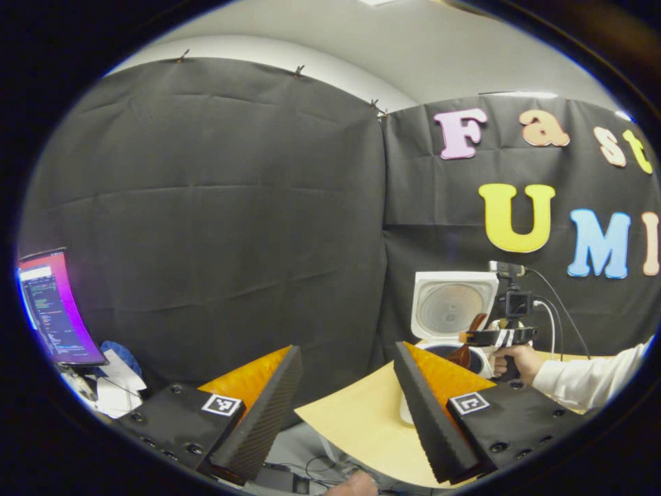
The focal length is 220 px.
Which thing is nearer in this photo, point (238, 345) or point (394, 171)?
point (238, 345)

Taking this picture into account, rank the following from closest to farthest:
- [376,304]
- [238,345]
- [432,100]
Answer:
1. [238,345]
2. [376,304]
3. [432,100]

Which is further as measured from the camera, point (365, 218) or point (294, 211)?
point (365, 218)

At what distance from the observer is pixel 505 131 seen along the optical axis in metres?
0.67

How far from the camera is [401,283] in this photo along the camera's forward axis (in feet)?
3.74

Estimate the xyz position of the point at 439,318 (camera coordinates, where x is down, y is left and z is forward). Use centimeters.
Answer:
(25.3, -34.0, 59.8)

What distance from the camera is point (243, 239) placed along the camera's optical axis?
2.395 ft

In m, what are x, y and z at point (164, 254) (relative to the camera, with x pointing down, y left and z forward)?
(0.020, 0.523, 0.549)

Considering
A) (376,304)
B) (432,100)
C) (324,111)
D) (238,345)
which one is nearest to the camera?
(238,345)

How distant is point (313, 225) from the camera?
0.93 metres

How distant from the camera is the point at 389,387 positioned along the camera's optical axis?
0.58 metres

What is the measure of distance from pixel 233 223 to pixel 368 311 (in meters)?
0.85

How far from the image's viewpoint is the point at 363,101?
3.677ft

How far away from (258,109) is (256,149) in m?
0.21

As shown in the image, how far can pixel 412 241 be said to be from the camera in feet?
3.67

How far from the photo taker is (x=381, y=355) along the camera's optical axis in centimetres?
119.7

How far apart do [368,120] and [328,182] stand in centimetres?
64.9

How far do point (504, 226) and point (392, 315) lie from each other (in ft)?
2.71

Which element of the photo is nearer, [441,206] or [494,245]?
[494,245]

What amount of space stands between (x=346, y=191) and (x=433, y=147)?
58.4 centimetres

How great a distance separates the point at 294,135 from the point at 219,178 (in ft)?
1.29

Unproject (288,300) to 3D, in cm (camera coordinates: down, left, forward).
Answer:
(24.3, 17.5, 86.4)

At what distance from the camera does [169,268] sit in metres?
0.56
